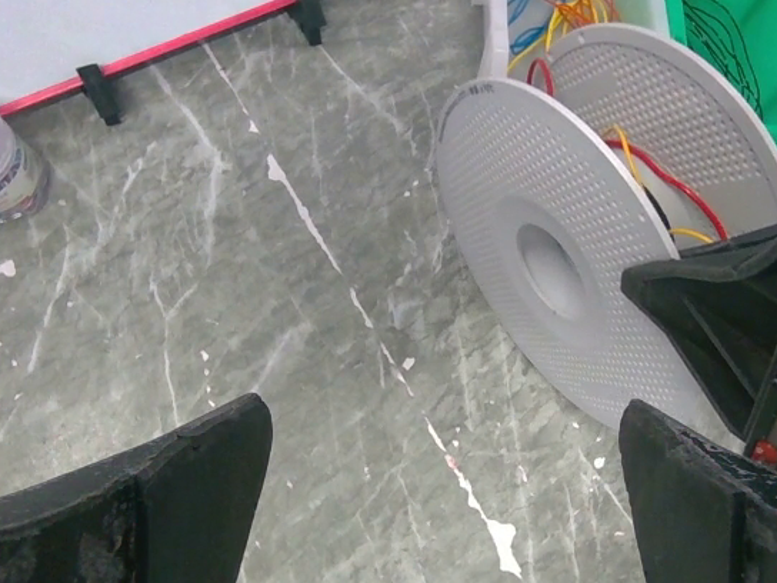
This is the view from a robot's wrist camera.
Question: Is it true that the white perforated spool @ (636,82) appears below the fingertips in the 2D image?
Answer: no

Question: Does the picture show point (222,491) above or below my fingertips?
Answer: below

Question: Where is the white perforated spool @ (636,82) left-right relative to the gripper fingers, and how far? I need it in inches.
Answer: right: 3 inches

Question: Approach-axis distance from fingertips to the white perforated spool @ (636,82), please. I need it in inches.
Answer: ~7 inches

